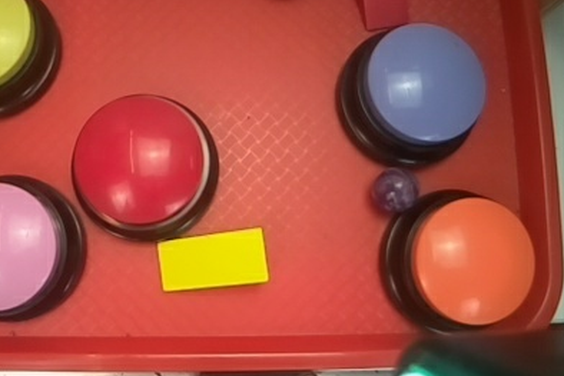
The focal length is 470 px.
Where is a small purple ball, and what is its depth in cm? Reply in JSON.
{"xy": [395, 192], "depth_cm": 27.0}
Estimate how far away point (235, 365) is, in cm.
28.1
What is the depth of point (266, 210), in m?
0.295
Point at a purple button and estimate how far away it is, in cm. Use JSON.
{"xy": [421, 86], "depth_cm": 26.3}
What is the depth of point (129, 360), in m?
0.281
